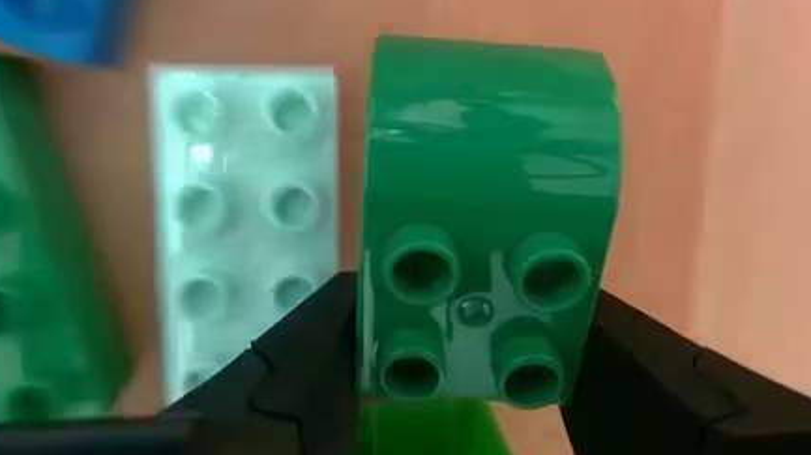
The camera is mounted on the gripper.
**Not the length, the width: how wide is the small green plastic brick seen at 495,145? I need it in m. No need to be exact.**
0.03

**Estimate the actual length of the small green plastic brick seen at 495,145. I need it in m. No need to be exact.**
0.05

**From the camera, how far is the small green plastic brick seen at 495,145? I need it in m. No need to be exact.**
0.07

